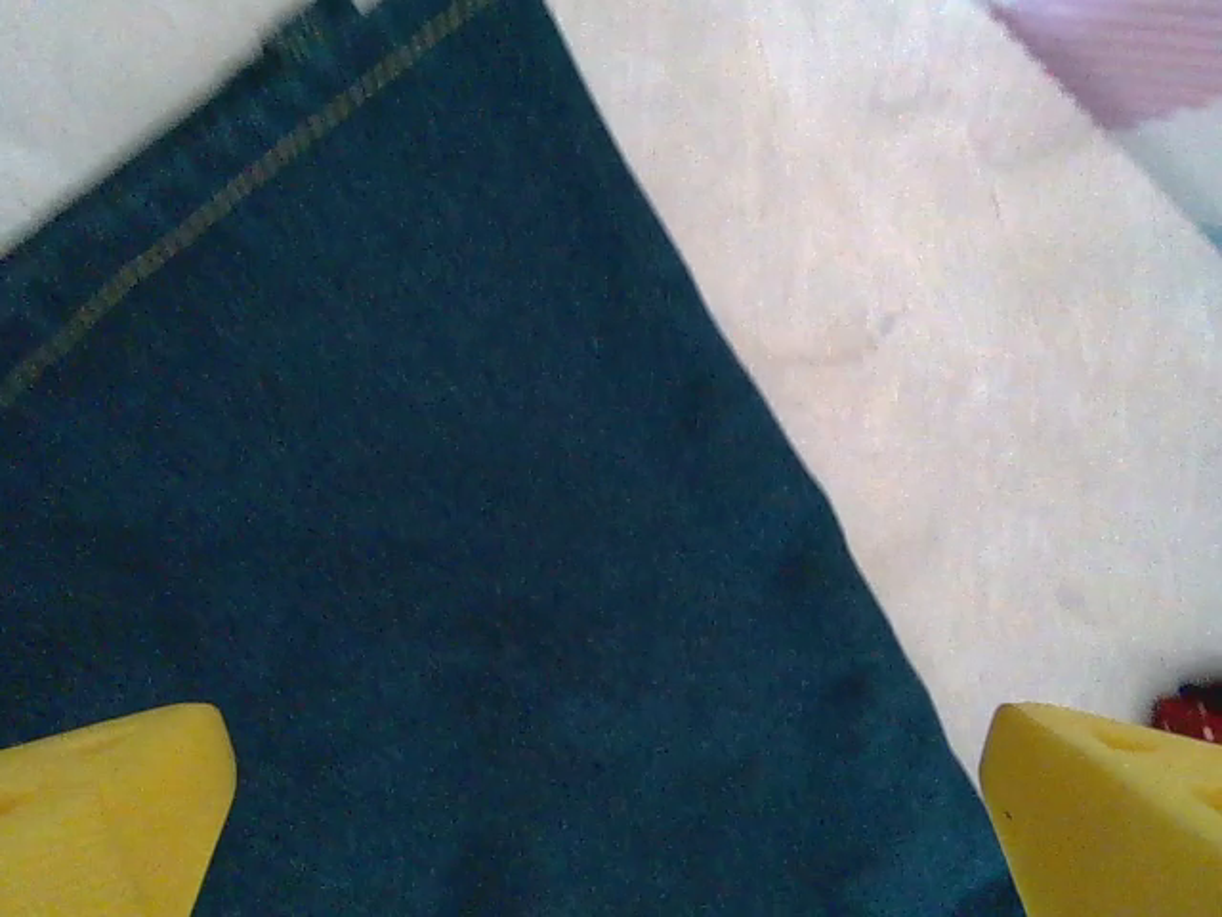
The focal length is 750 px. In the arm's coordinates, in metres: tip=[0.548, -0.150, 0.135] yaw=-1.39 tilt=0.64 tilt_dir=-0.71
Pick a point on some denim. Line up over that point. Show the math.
Denim: at (421, 535)
Where the gripper would land: (390, 583)
Offset right in the image ≈ 0.008 m
Offset up in the image ≈ 0.011 m
Image right, in the arm's axes = (cos(yaw), sin(yaw)) = (cos(-1.39), sin(-1.39)) = (0.180, -0.984)
Image up, in the arm's axes = (-sin(yaw), cos(yaw)) = (0.984, 0.180)
Move = offset right × image right + offset up × image up = 0.008 × (0.180, -0.984) + 0.011 × (0.984, 0.180) = (0.012, -0.006) m
New position = tip + move = (0.548, -0.150) + (0.012, -0.006) = (0.560, -0.156) m
Distance to move = √(0.012² + (-0.006)²) = 0.013 m
Lined up before moving (within 0.02 m)? 0.013 < 0.02, so yes
